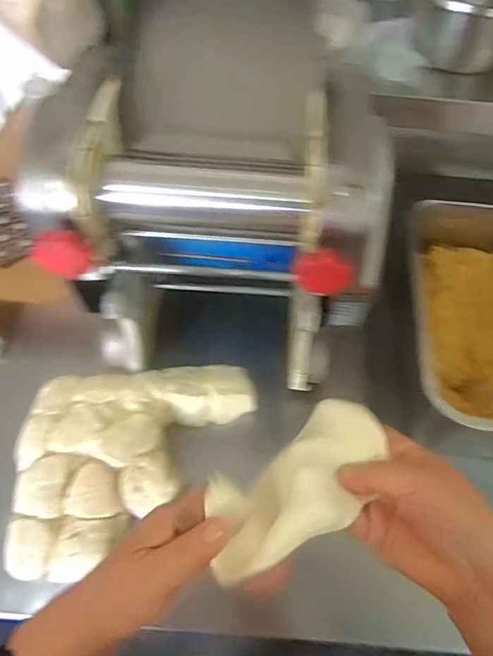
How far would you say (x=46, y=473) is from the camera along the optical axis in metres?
0.537

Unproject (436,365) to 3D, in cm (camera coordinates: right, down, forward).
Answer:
(24.4, 4.7, 58.6)

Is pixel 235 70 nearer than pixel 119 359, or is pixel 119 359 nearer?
pixel 235 70

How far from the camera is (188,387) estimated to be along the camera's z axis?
23.55 inches

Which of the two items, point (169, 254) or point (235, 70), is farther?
point (169, 254)

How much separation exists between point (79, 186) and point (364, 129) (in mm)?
247

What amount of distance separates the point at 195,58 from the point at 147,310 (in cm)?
29.1

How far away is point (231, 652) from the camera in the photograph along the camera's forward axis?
1124 mm

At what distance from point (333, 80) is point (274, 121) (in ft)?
0.220

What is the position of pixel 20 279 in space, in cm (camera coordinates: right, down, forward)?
(-32.6, -7.1, 69.6)

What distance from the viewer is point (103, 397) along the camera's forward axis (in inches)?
23.74

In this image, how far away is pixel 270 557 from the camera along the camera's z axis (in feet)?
0.944

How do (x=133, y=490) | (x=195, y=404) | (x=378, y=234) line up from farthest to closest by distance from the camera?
(x=195, y=404) > (x=133, y=490) > (x=378, y=234)

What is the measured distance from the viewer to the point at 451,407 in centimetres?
48.5

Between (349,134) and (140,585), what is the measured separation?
0.368 metres

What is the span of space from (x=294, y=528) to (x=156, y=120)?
38.6cm

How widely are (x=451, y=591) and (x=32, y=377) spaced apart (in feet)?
2.011

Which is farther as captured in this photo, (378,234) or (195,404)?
(195,404)

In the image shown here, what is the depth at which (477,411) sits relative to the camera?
18.67 inches

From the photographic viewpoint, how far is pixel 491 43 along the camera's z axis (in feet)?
1.811

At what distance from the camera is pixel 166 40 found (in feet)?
1.511

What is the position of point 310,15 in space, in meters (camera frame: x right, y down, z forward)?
(0.063, -0.308, 0.447)

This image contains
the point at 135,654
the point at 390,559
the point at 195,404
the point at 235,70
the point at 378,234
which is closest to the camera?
the point at 390,559
